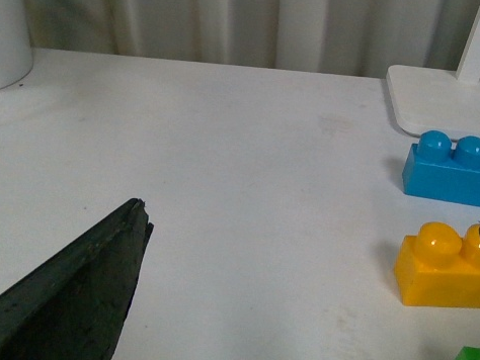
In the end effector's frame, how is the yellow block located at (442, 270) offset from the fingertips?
right: 0.102 meters, down: 0.140 meters and forward: 0.106 meters

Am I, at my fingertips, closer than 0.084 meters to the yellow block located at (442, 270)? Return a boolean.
false

